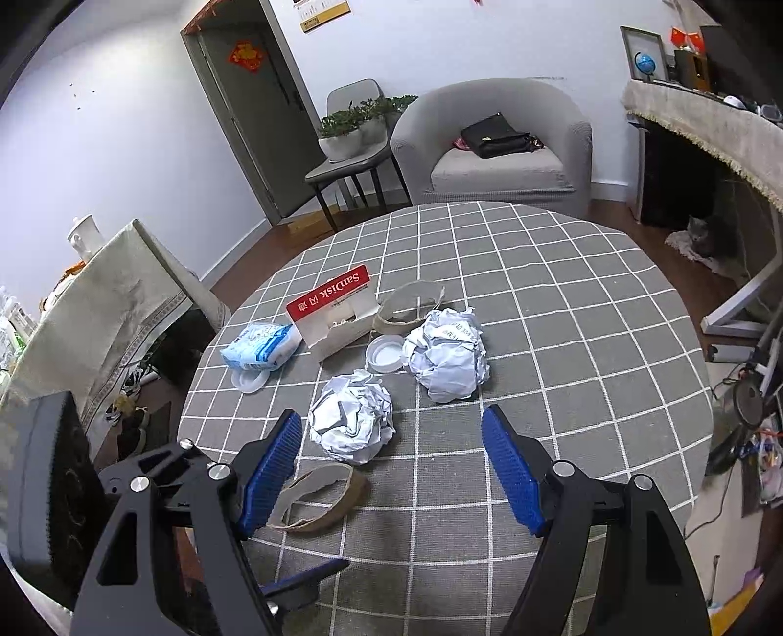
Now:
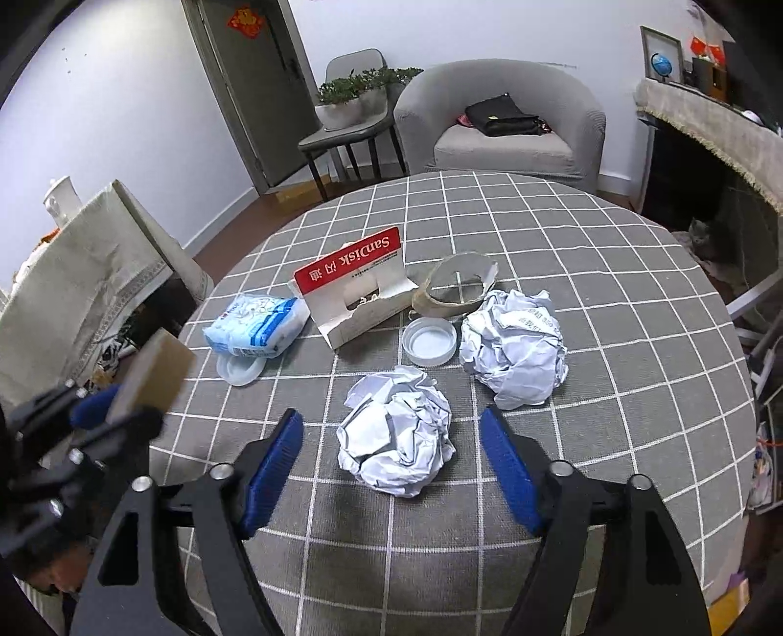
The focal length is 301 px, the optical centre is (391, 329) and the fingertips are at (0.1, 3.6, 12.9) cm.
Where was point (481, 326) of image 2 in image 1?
[415, 338]
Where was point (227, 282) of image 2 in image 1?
[240, 313]
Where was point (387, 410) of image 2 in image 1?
[339, 398]
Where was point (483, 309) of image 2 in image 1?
[422, 325]
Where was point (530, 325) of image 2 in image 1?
[451, 335]
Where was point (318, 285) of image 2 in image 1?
[305, 314]
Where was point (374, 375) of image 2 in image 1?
[338, 378]
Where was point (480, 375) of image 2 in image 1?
[415, 376]
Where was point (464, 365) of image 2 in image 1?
[406, 369]
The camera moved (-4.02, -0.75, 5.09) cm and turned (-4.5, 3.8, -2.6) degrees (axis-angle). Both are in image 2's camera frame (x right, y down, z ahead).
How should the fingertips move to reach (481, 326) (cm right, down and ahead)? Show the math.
Same point in image 1: (415, 338)
Lens distortion: small
With the camera's turn undone = (415, 338) rotated by (4.5, -3.8, 2.6) degrees = (395, 315)
Disparity in x = 395 - 481 = -86 px
Pixels from centre = 395 - 391 = 4 px
Depth = (focal length * move right - pixels from centre * move ahead) / disparity = (301 * (-4.02) - 4 * 5.09) / (-86) = (-1210.02 - 20.36) / (-86) = -1230.38 / (-86) = 14.3 cm
Right of the camera = (x - centre x) * depth / focal length = (481 - 391) * 14.3 / 301 = 4.3 cm
Down from the camera = (y - centre y) * depth / focal length = (326 - 329) * 14.3 / 301 = -0.1 cm
From the fingertips = (right, down, depth) - fingertips = (4.3, -0.1, 14.3) - (0.1, 3.6, 12.9) = (4.2, -3.7, 1.4) cm
Would closing now pinch that exact spot? no
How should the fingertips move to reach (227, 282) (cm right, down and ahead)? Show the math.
Same point in image 1: (240, 313)
Lens distortion: too large to triangulate
Depth by eye ~ 28.3 cm
Right of the camera ~ -17.3 cm
Down from the camera ~ -5.0 cm
From the fingertips = (right, down, depth) - fingertips = (-17.3, -5.0, 28.3) - (0.1, 3.6, 12.9) = (-17.4, -8.6, 15.4) cm
Would closing now pinch that exact spot? no
